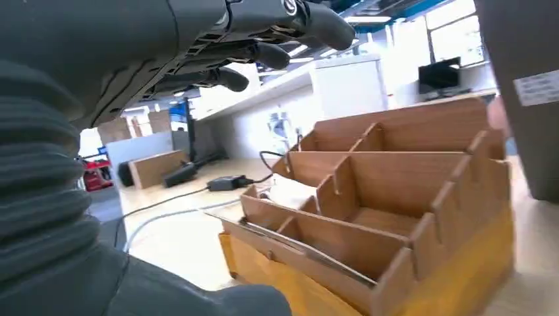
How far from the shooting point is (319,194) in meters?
0.237

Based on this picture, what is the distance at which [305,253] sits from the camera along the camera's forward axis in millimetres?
170
